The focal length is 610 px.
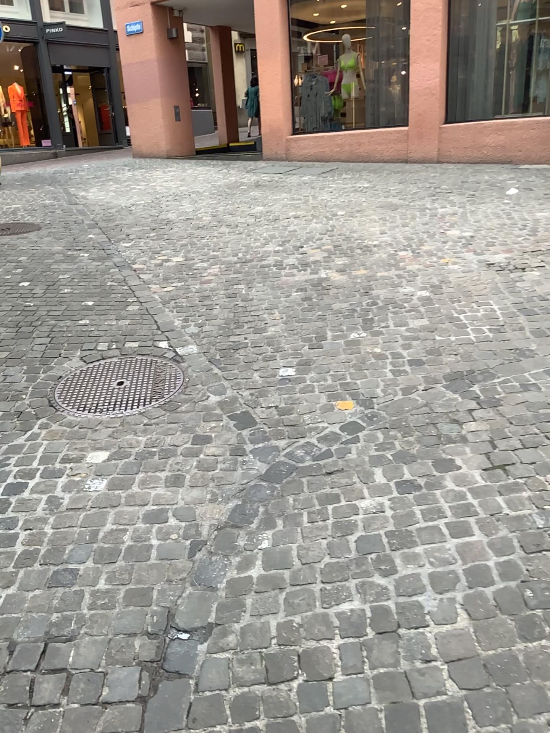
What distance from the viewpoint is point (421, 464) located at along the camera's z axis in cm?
244

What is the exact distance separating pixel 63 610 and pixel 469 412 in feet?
6.10

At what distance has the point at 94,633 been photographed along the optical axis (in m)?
1.83

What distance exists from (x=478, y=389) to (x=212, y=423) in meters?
1.31

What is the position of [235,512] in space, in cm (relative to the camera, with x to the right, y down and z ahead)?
(-15, 59, 233)

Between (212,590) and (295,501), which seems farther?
(295,501)

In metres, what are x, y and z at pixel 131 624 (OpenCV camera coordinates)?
(-0.43, 0.81, 1.86)

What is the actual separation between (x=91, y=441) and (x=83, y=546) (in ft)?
2.38

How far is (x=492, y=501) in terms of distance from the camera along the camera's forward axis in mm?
2146

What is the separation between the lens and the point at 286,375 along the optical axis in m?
3.33

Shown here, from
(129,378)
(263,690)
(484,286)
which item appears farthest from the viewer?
(484,286)

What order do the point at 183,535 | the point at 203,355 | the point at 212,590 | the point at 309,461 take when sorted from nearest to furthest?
the point at 212,590
the point at 183,535
the point at 309,461
the point at 203,355

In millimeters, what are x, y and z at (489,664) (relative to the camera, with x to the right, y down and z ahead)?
(566, 801, 1599)

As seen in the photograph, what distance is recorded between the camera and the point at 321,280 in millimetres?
4648

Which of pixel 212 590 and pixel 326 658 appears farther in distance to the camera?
pixel 212 590

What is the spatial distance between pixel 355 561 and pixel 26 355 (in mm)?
2556

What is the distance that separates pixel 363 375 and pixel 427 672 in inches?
71.3

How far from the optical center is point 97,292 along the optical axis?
473 centimetres

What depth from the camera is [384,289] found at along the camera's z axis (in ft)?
14.4

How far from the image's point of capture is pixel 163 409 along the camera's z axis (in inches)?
121

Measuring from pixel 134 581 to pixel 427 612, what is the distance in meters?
0.94

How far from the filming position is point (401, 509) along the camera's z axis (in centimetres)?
219

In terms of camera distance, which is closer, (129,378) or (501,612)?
(501,612)
